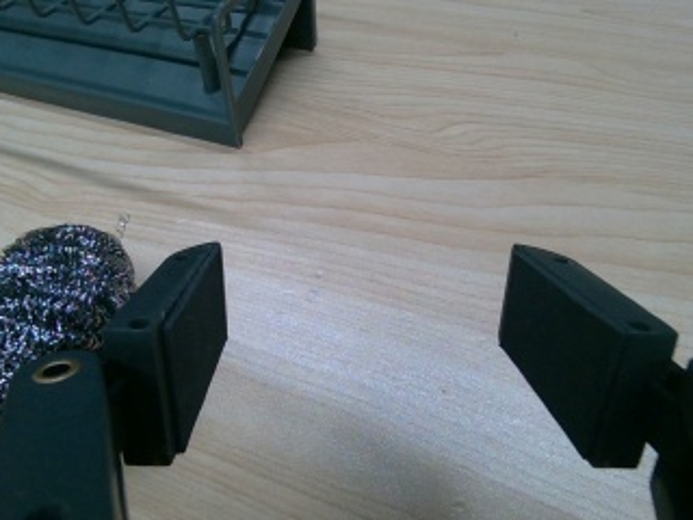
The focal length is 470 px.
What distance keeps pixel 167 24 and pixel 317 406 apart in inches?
8.11

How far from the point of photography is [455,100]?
238 mm

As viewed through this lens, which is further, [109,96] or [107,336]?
[109,96]

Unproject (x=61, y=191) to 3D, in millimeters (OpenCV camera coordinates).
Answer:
(-128, -31, 204)

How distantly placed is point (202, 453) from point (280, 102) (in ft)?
0.57

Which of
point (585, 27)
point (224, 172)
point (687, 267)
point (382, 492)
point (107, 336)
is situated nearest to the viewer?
point (107, 336)

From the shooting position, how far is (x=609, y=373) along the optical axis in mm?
72

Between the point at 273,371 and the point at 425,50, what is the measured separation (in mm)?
206

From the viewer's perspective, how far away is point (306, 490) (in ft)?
0.42

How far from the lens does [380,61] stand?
262 millimetres

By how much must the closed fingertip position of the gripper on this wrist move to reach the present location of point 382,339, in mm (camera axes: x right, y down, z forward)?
(8, 20, 44)

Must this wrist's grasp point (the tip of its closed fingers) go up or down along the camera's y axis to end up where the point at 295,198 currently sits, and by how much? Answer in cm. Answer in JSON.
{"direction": "up", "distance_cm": 3.2}

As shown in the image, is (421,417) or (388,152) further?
(388,152)

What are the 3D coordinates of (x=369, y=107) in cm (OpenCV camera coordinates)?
(1.1, -7.6, 23.6)

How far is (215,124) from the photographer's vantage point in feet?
0.70

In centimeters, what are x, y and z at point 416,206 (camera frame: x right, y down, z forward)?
(2.8, -2.2, 19.3)

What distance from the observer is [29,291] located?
11.5 cm

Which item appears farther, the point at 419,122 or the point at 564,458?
the point at 419,122

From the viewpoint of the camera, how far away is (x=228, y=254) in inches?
7.08

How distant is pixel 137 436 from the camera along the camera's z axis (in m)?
0.07

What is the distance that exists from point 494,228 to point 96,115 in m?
0.20

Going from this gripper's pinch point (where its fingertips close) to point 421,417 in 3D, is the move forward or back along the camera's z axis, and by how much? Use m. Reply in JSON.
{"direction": "forward", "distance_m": 0.028}

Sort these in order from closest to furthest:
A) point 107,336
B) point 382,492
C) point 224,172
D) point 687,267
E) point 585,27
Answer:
point 107,336 → point 382,492 → point 687,267 → point 224,172 → point 585,27

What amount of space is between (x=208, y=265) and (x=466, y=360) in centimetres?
9.4

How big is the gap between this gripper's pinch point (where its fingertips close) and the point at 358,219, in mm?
80

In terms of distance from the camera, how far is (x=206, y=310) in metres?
0.09

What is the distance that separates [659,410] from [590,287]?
0.073 ft
